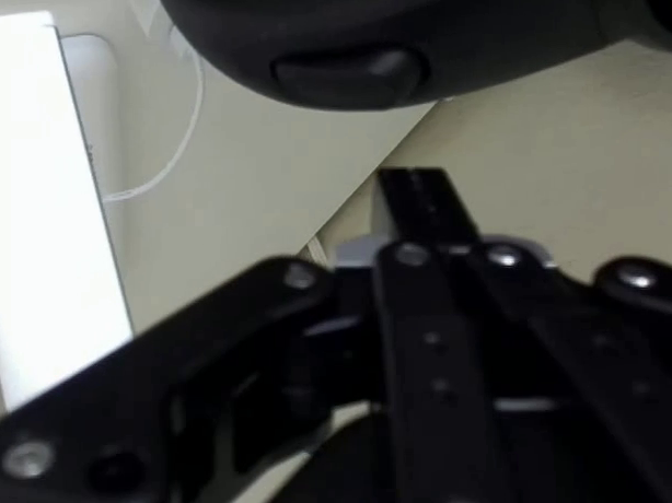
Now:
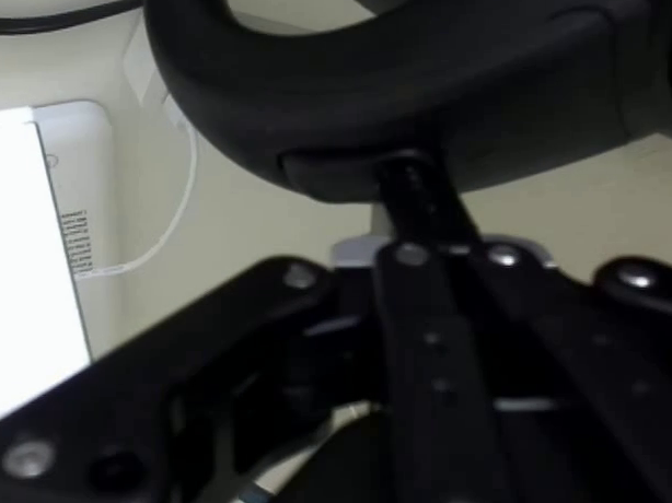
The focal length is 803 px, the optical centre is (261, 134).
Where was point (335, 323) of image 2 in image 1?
on the gripper
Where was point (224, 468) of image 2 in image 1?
on the gripper
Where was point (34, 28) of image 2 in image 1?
out of view
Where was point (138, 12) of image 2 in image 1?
out of view
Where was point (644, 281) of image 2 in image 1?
on the gripper
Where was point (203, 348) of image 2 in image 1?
on the gripper
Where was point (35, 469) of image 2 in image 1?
on the gripper
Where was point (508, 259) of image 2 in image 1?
on the gripper
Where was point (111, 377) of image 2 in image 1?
on the gripper
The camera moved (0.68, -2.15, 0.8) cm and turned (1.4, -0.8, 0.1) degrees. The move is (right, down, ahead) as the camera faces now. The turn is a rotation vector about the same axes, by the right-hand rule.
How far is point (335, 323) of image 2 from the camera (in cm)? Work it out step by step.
In image 1: it moves with the camera, so can't triangulate
Depth ≈ 12.1 cm
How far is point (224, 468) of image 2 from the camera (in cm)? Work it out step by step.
In image 1: it moves with the camera, so can't triangulate
Depth ≈ 10.7 cm
